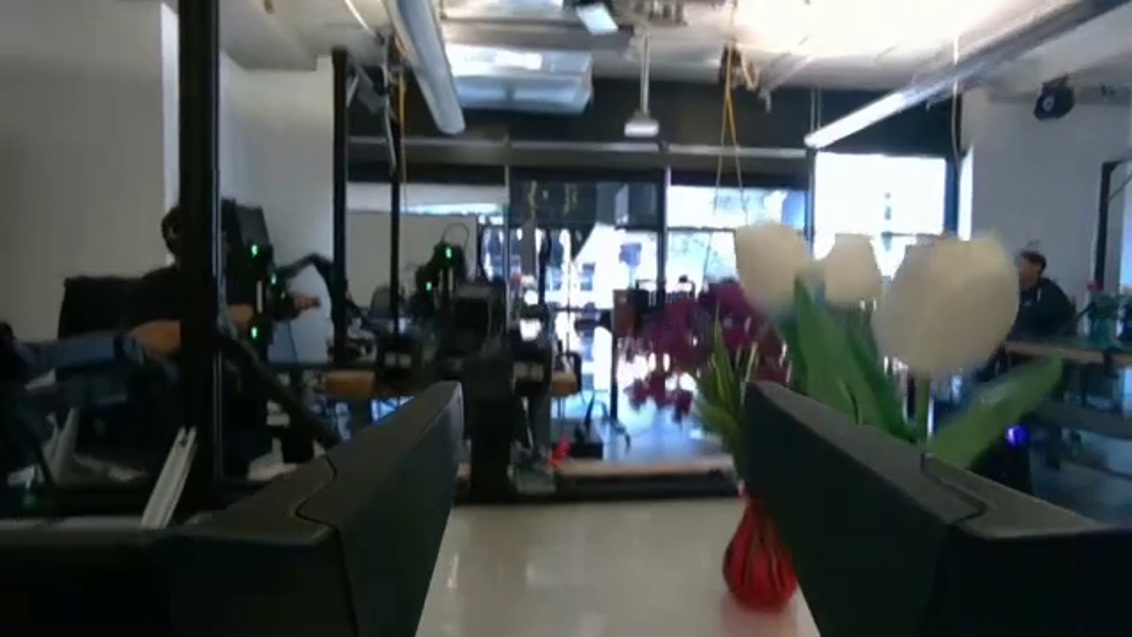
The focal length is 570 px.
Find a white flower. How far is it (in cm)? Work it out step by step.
Location: (948, 303)
Endpoints: (913, 372), (988, 238)
Apparent span = √((988 - 913)² + (372 - 238)²) = 154 px
True span ≈ 4.8 cm
Distance from the camera = focal length · true span / apparent span = 570 · 4.8 / 154 = 17.8 cm
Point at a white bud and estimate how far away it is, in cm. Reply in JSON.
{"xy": [851, 271], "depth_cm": 30.0}
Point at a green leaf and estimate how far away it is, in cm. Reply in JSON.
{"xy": [973, 430], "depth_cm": 20.1}
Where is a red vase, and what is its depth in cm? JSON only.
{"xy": [761, 575], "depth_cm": 50.5}
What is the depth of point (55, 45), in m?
3.62
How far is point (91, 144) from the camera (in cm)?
368.0
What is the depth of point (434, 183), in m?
4.68
